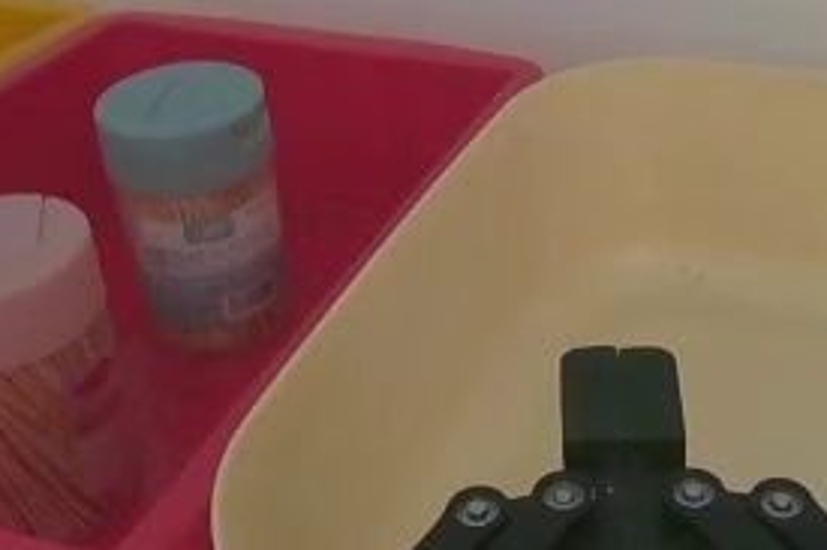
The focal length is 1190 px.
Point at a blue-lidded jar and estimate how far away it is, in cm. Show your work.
Position in the image: (181, 127)
Opposite edges: (173, 64), (220, 346)
Span in pixels = √((220 − 173)² + (346 − 64)²) = 286 px
Actual span ≈ 8.7 cm
Distance = focal length × actual span ÷ span in pixels = 1190 × 8.7 ÷ 286 = 36.2 cm
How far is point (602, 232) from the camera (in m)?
0.41
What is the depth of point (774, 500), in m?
0.14
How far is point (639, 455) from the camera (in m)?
0.15
